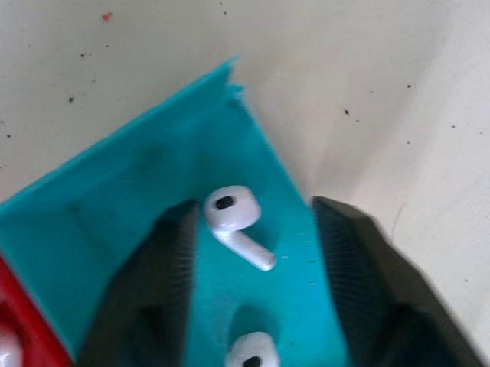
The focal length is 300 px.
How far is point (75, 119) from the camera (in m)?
0.11
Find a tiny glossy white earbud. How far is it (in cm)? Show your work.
Position in the image: (232, 217)
Edges: (225, 186), (246, 260)
Size in pixels = sqrt((246 - 225)**2 + (260 - 186)**2) = 77 px
Real size ~ 2.5 cm
Depth = focal length * real size / size in pixels = 300 * 2.5 / 77 = 9.7 cm
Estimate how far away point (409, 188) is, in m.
0.12
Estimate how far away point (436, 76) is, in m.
0.12
